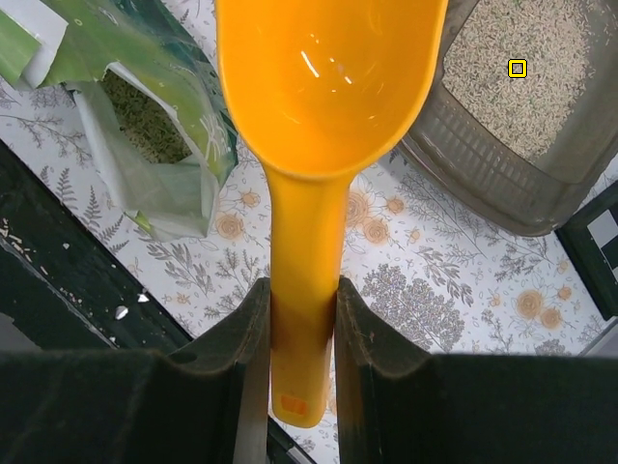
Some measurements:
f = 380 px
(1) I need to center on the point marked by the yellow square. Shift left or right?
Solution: right
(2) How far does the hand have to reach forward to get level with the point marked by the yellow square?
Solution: 35.4 cm
